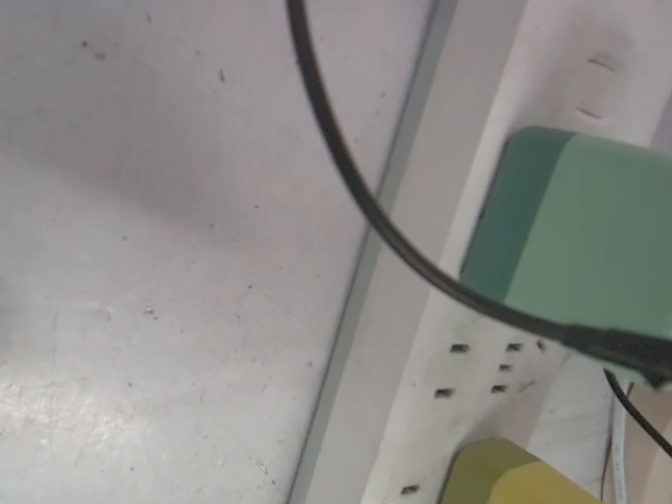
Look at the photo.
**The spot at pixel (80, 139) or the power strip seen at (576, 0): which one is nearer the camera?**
spot at pixel (80, 139)

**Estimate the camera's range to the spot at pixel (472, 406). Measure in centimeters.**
18.6

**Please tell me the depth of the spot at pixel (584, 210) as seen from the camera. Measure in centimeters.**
14.0

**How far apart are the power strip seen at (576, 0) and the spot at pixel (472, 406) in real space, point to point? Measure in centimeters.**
10.5

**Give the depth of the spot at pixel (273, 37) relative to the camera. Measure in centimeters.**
12.4

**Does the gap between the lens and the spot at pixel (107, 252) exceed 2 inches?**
yes

